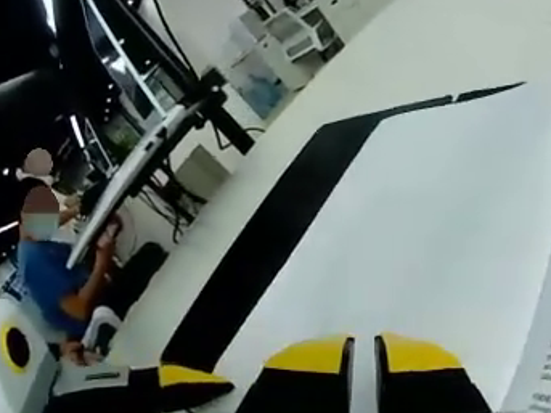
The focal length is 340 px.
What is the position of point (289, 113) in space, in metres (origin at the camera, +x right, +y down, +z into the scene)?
(0.021, -0.154, 0.549)

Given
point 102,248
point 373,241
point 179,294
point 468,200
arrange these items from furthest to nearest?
point 102,248 > point 179,294 > point 373,241 > point 468,200

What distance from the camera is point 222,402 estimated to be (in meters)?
0.192

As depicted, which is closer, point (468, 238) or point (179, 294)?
point (468, 238)

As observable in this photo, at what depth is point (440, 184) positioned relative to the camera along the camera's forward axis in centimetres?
18.2

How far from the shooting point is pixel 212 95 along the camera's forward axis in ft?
1.859

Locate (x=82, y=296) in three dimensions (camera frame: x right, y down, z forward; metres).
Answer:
(-0.838, 0.374, 1.240)

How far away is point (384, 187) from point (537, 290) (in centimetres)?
13.7

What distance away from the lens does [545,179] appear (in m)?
0.123

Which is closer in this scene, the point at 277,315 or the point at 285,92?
the point at 277,315

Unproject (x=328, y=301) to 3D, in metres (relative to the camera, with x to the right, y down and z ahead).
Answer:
(0.029, 0.055, 0.190)

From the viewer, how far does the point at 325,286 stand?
0.658ft

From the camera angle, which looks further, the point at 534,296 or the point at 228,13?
the point at 228,13

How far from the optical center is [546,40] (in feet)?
0.641

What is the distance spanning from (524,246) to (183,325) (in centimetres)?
29.5

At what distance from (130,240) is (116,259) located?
12.6cm

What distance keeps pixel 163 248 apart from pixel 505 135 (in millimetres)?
1681

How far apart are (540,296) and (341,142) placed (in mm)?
257

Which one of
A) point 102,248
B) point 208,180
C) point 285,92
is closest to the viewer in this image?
point 102,248

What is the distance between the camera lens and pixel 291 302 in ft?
0.704

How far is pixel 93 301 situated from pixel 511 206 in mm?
1495

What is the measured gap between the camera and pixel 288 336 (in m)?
0.194

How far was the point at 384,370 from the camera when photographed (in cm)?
8.5
